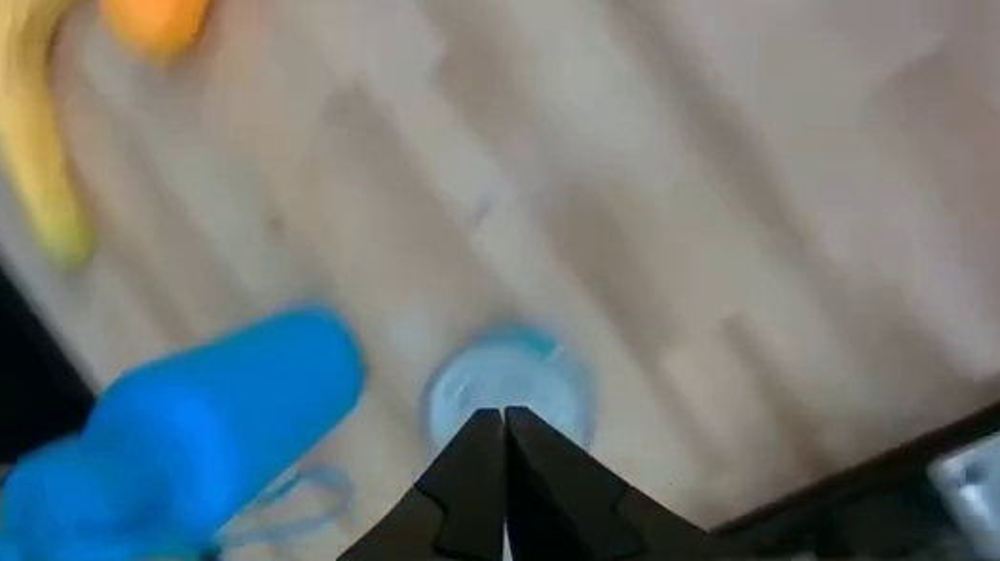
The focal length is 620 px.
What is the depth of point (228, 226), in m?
0.36
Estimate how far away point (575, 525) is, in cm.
6.6
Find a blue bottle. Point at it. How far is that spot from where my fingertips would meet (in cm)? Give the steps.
Where the fingertips would meet: pixel (512, 441), depth ~ 10.9 cm
Blue bottle: pixel (183, 446), depth ~ 22.9 cm
Forward = object depth - fingertip depth = 22.9 - 10.9 = 12.0 cm
Right of the fingertips ~ -11.0 cm
Down from the fingertips ~ 2.2 cm
Distance = sqrt(forward**2 + right**2 + down**2) = sqrt(12.0**2 + (-11.0)**2 + 2.2**2) = 16.4 cm
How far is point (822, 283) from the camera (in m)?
0.28
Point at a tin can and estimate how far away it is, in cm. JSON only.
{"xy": [509, 391], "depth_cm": 30.6}
